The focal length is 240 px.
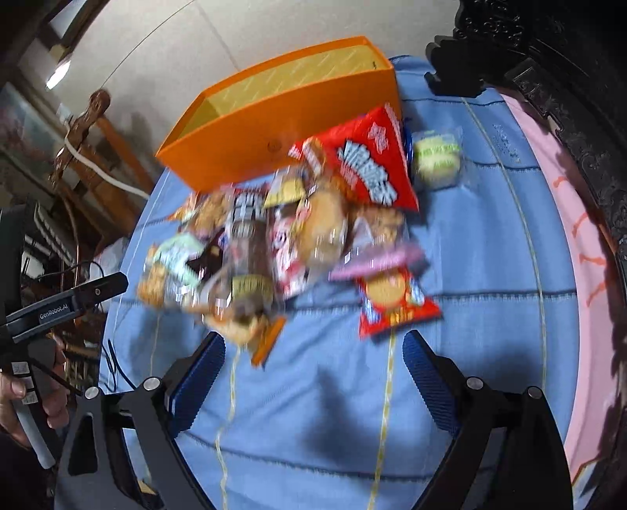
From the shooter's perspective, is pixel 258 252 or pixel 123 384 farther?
pixel 123 384

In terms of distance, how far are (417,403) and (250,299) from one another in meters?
0.170

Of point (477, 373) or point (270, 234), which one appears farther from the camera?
point (270, 234)

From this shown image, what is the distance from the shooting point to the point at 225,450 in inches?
7.53

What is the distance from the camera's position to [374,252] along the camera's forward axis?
17.8 cm

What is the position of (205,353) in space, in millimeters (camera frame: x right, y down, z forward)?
(-45, 36, 88)

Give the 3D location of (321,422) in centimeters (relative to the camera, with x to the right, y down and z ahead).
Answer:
(0.5, 13.7, 18.3)

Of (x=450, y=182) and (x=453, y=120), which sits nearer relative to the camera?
(x=450, y=182)

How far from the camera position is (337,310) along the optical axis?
22.1 cm

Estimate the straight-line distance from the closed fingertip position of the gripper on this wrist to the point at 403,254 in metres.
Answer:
0.091

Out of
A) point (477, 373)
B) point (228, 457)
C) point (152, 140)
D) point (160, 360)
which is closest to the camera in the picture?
point (477, 373)

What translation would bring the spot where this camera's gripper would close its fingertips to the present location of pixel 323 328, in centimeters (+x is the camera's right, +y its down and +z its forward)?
(0.7, 2.0, 8.9)

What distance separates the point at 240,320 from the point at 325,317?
83 mm

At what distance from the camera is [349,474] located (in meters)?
0.153

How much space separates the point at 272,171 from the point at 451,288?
274 mm

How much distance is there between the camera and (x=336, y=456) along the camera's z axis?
0.165 meters

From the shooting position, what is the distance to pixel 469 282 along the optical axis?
0.188m

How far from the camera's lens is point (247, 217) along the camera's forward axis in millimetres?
240

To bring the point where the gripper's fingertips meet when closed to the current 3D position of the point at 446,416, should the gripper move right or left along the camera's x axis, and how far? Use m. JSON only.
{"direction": "right", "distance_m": 0.044}

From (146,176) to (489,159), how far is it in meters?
0.724

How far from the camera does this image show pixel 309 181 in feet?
0.758

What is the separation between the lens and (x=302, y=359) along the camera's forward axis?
8.35 inches

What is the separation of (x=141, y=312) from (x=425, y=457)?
0.423 m

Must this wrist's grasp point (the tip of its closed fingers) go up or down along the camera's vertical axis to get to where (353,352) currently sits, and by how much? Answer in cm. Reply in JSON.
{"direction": "down", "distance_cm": 3.8}

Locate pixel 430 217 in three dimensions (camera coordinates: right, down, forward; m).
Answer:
(0.119, -0.051, 0.226)

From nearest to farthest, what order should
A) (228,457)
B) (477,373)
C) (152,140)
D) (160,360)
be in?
1. (477,373)
2. (228,457)
3. (160,360)
4. (152,140)

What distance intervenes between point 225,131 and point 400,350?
30.7 centimetres
